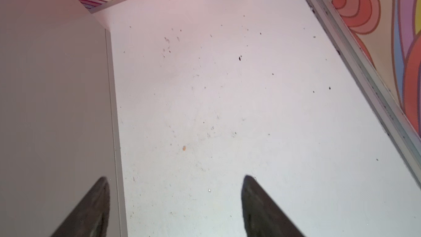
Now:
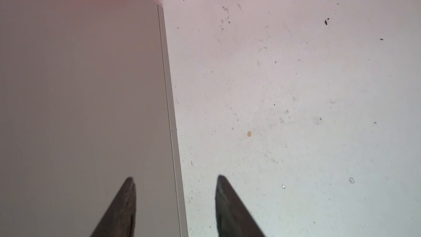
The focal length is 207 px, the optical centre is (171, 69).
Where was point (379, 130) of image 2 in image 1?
[271, 139]
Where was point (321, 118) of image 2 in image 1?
[236, 133]
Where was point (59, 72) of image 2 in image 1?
[8, 98]
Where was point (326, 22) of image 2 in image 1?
[240, 59]
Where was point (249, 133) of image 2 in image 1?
[184, 148]
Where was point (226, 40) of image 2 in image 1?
[166, 66]
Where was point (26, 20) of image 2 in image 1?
out of view
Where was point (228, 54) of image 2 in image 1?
[168, 79]
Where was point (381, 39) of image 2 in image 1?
[272, 74]
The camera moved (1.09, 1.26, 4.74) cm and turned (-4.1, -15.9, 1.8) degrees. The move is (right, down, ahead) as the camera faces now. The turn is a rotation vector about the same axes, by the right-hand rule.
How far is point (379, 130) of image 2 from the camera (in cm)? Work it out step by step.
Match in image 1: (271, 139)
Lens distortion: small, but non-square pixels can throw off triangulation
Depth ≈ 25.4 cm
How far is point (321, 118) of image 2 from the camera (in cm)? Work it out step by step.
Match in image 1: (236, 133)
Lens distortion: small, but non-square pixels can throw off triangulation
Depth ≈ 28.7 cm
